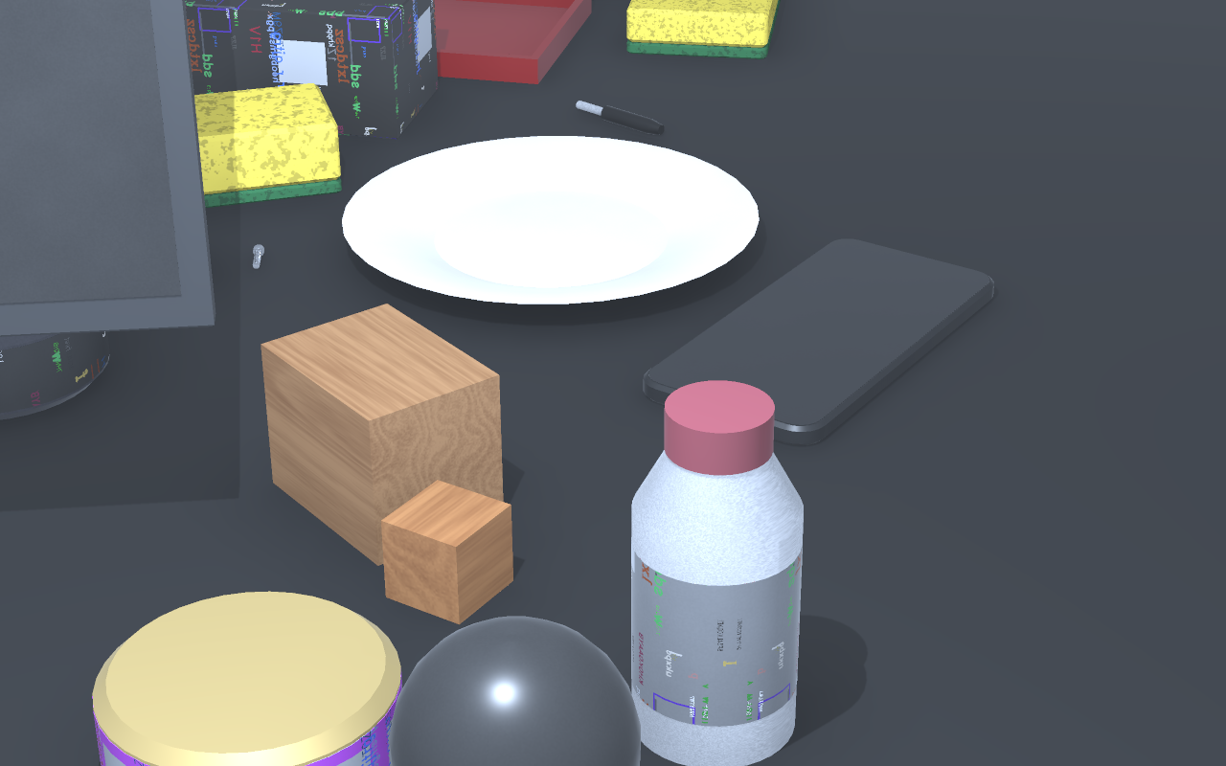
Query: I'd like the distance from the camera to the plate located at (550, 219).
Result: 38.0 inches
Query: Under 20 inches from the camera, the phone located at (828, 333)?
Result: no
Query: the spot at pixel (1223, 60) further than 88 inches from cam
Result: no
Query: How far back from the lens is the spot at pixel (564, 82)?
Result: 44.3 inches
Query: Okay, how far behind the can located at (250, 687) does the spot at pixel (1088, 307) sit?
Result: 11.2 inches
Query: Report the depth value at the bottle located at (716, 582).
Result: 23.8 inches
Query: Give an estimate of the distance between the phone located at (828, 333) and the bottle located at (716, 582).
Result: 10.6 inches
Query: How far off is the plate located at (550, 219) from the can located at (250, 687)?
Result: 15.5 inches
